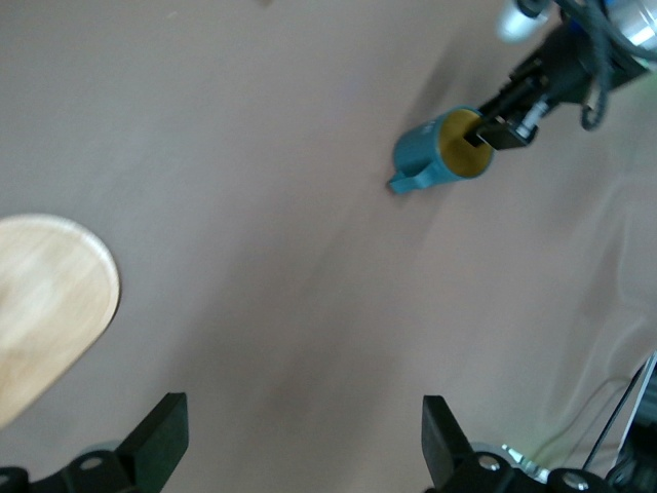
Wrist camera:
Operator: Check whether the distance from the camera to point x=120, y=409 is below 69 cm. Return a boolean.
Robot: True
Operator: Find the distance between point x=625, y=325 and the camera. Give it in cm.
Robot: Estimated at 69.4 cm.
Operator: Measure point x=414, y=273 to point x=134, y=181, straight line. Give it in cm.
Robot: About 34.6 cm.
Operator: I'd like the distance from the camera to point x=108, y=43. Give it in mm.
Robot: Point x=108, y=43 sits about 384 mm away.
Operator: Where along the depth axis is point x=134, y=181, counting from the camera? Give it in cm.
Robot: Somewhere near 39.6 cm.
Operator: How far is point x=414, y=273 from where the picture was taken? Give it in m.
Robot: 0.525 m from the camera.
